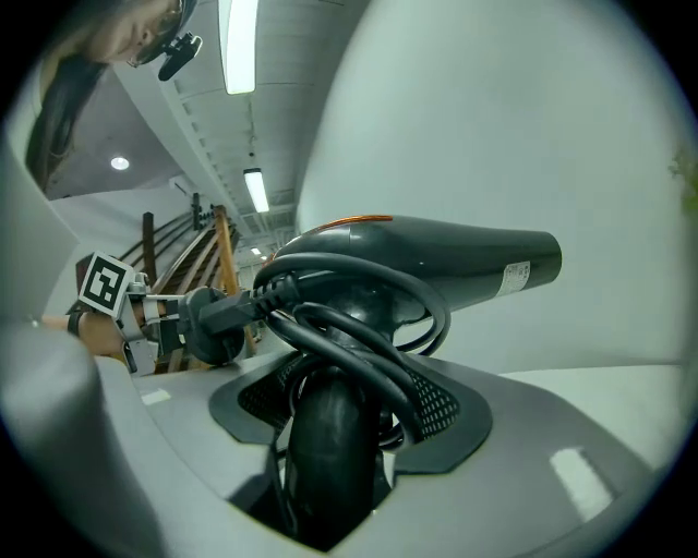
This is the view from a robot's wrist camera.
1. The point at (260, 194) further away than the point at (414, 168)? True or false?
true
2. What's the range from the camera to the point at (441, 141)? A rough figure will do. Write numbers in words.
thirty-three centimetres
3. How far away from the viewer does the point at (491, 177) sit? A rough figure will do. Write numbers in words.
twenty-six centimetres
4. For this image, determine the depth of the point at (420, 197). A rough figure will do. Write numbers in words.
forty-six centimetres
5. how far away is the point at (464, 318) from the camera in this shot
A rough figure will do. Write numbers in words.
forty centimetres
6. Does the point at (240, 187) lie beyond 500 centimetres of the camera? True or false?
false
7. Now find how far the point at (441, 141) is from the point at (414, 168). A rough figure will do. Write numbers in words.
twelve centimetres
